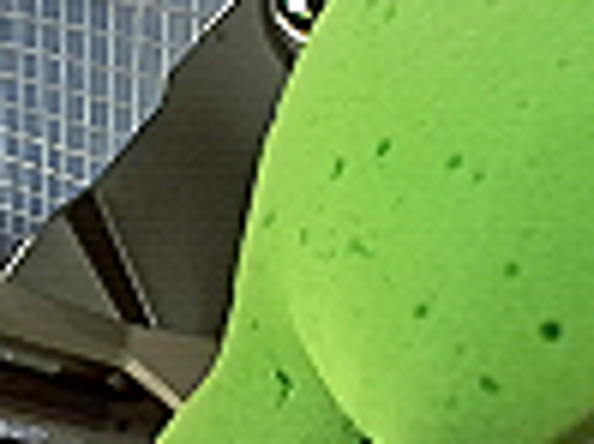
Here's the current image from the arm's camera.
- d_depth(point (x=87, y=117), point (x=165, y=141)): 36.3 cm.
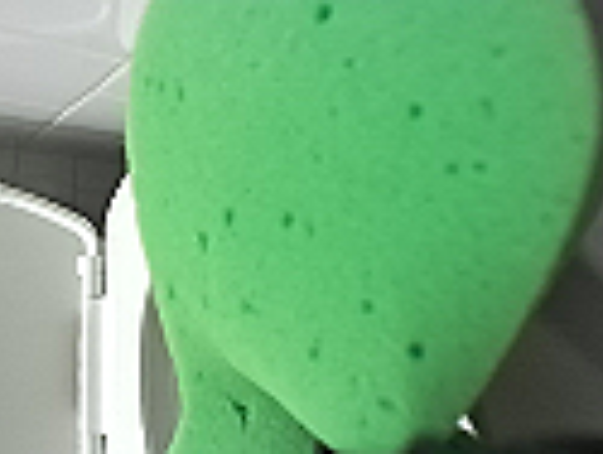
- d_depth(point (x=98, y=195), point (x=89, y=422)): 27.6 cm.
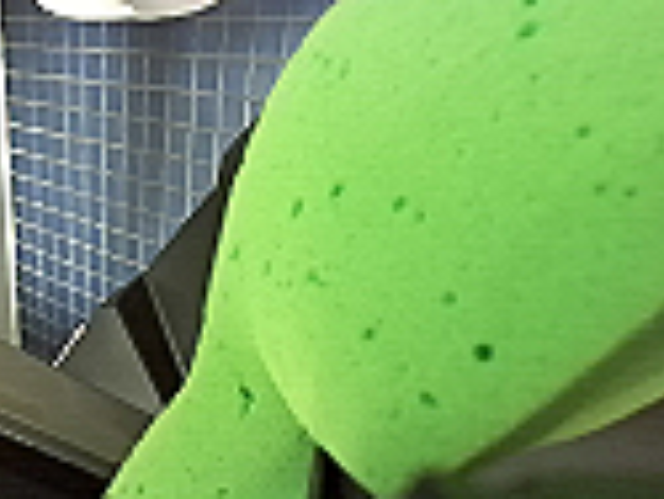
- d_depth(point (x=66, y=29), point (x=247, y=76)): 13.5 cm.
